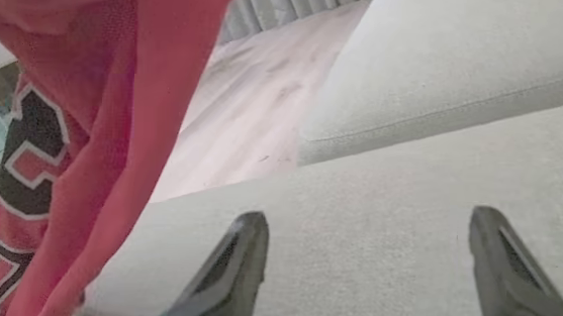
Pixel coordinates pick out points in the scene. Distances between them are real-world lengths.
Straight-line distance, the point at (13, 274) to the point at (261, 29): 3.711 metres.
A straight line from the point at (560, 62) to the point at (236, 281) would be 0.533 metres long.
The distance from the camera to the point at (13, 274) is 0.263 metres.
The 3D distance between the point at (442, 203) and the point at (232, 270) comes to 0.228 metres.
The camera is separated from the point at (442, 203) by 0.292 metres.
The point at (236, 281) is at a depth of 0.089 metres.
When the point at (261, 29) and the point at (232, 270) are compared by camera distance, the farther is the point at (261, 29).
